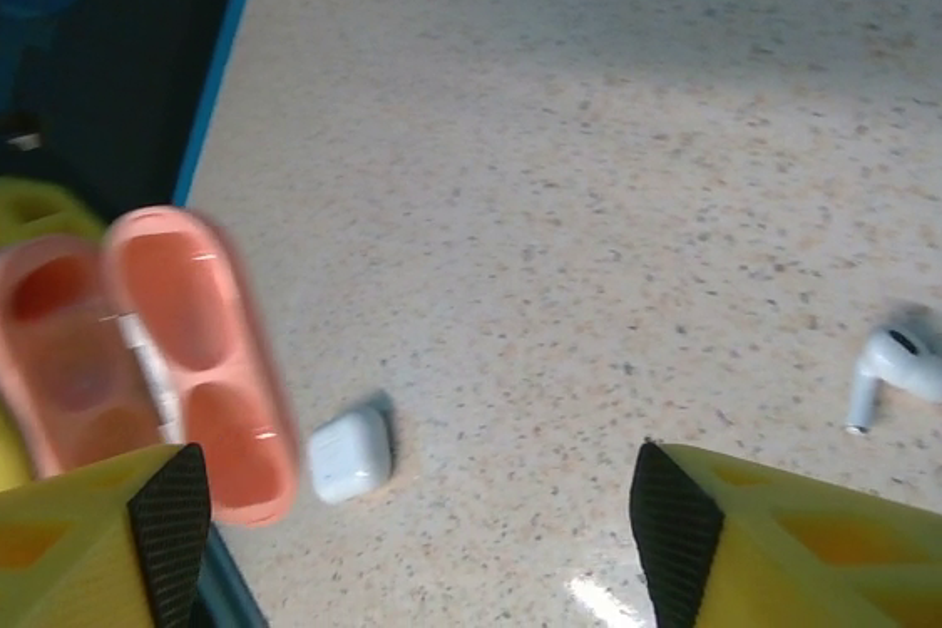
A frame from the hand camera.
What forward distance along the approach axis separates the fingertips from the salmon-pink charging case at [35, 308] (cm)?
Something like 2 centimetres.

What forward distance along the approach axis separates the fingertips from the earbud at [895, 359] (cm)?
Something like 8 centimetres.

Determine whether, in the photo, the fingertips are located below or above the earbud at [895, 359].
In the photo, the fingertips are below the earbud at [895, 359].

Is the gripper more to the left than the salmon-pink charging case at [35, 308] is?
No.

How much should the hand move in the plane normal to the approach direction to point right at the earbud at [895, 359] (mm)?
Go 132 millimetres right and 38 millimetres down.

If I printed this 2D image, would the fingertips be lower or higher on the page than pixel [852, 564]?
The fingertips are higher in the 2D image.

